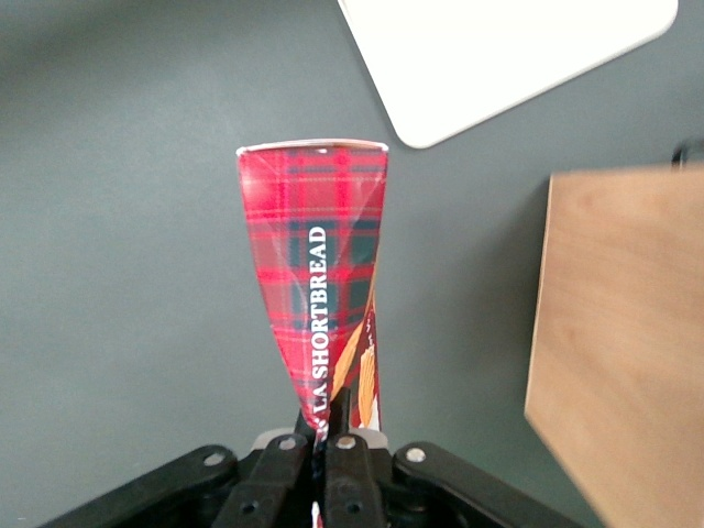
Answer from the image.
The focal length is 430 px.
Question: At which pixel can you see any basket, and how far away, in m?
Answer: I can't see the basket here.

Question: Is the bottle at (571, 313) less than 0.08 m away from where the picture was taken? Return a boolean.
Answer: No bottle in view, so I can't say.

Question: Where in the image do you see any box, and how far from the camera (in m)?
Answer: (319, 292), 0.12 m

